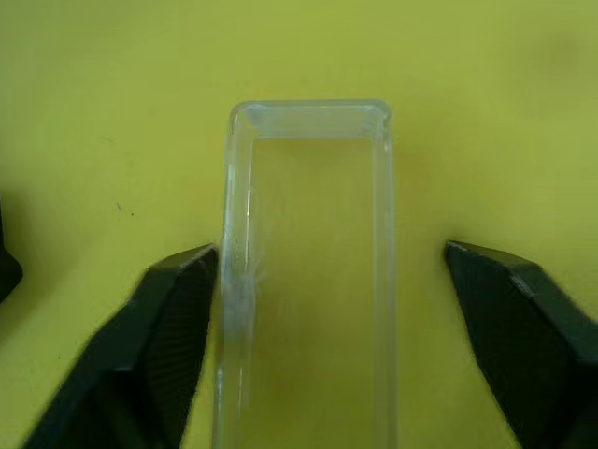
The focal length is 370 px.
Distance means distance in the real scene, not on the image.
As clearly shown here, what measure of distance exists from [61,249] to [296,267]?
0.072 metres

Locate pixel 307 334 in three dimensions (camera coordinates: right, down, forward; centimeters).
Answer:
(0.3, 2.9, 9.5)

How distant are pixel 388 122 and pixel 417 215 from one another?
0.027 m

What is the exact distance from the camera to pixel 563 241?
9.8 cm

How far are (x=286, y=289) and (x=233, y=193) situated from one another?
0.030m

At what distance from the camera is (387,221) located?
0.098 m

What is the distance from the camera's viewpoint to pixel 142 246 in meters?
0.109

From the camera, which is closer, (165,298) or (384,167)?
(165,298)

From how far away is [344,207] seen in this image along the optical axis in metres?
0.102

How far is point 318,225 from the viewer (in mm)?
101

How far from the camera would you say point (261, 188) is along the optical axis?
10.4 cm

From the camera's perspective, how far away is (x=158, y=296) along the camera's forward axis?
0.068 meters

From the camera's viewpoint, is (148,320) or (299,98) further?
(299,98)

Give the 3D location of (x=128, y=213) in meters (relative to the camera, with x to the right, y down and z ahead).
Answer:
(-0.052, -0.003, 0.111)

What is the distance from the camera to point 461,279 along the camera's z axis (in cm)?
9.2

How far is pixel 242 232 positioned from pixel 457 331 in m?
0.062

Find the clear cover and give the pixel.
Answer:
(308, 280)
